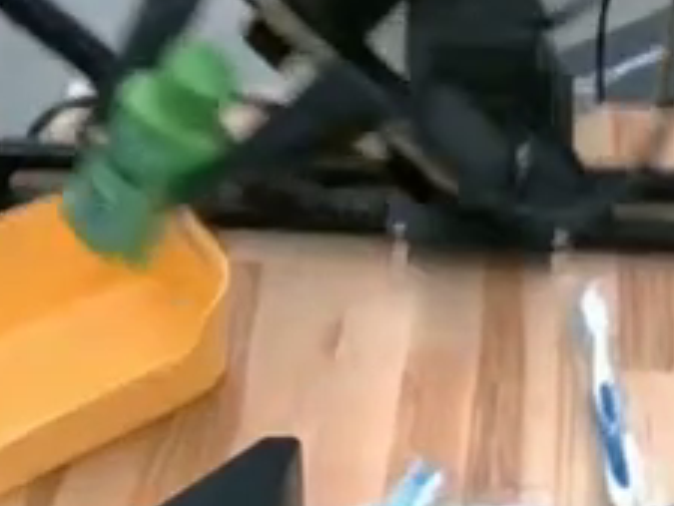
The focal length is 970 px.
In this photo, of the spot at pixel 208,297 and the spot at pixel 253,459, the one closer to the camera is the spot at pixel 253,459.
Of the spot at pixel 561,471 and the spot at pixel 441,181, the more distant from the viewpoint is the spot at pixel 561,471.
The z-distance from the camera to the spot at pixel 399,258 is 66.3 centimetres.
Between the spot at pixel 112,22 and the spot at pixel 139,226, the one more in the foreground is the spot at pixel 139,226.
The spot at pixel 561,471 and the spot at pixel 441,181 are 23.8 centimetres apart.
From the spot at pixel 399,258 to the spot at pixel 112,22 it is 215.1 centimetres.
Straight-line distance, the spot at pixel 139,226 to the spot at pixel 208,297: 24.6 centimetres.
